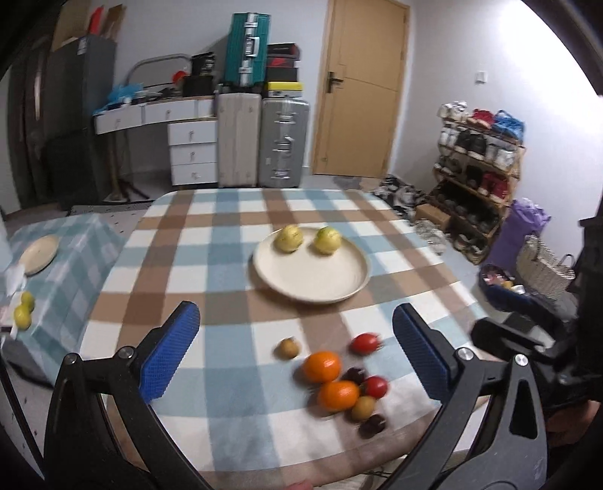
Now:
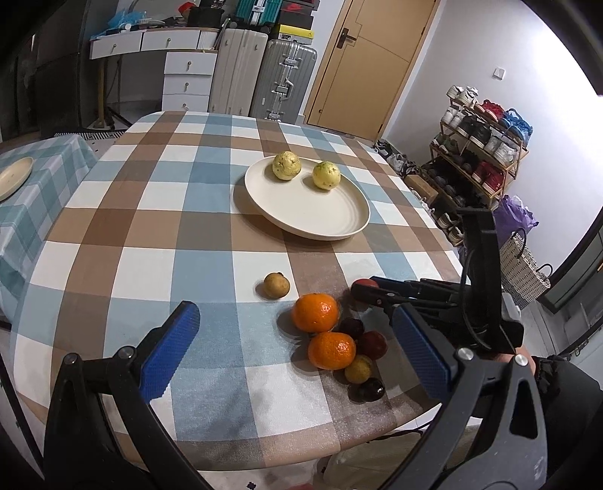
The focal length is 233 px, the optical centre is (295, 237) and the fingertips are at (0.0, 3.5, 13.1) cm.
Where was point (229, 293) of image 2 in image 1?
[251, 358]
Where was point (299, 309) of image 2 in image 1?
[309, 364]
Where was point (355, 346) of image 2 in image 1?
[358, 389]
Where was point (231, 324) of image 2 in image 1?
[255, 382]
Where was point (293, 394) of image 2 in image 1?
[309, 432]
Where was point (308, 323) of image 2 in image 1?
[315, 375]
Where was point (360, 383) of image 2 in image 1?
[366, 419]
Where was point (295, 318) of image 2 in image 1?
[306, 372]
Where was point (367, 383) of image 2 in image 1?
[371, 419]
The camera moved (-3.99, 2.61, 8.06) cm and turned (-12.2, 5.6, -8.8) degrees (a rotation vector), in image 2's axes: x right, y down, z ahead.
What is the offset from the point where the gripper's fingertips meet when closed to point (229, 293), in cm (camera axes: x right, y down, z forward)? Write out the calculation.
Match in image 1: (251, 358)
Lens distortion: too large to triangulate
Depth by eye ≈ 21.0 cm
Right of the camera ≈ -6.3 cm
Down from the camera ≈ 5.4 cm
Offset = (right, down, depth) - fingertips = (-6.3, 5.4, 21.0) - (0.0, 3.5, 13.1) = (-6.3, 1.9, 7.9) cm
Between the fingers? no
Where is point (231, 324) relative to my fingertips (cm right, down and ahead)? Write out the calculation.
Match in image 1: (255, 382)
Lens distortion: too large to triangulate
Depth by eye ≈ 19.0 cm
Right of the camera ≈ -5.7 cm
Down from the camera ≈ 7.7 cm
Offset = (right, down, depth) - fingertips = (-5.7, 7.7, 19.0) - (0.0, 3.5, 13.1) = (-5.7, 4.2, 5.9) cm
Between the fingers? no
